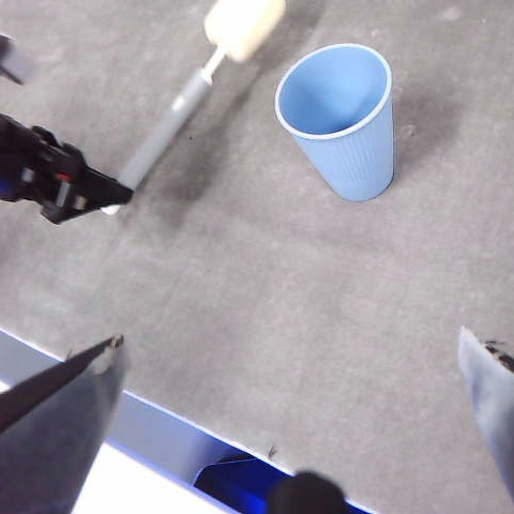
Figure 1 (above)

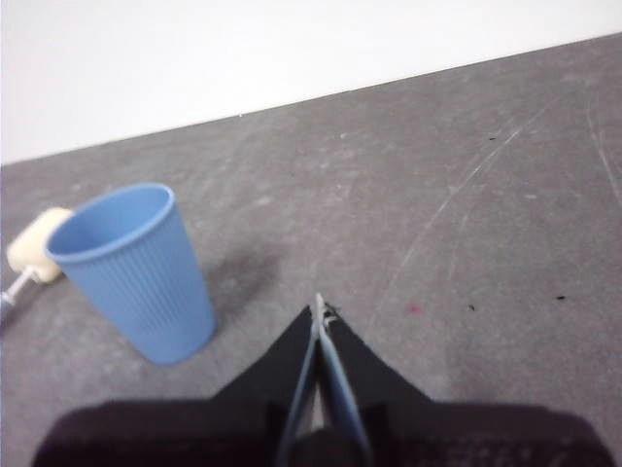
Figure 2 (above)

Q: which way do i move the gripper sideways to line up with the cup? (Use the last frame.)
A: left
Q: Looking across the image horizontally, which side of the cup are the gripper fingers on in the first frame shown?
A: left
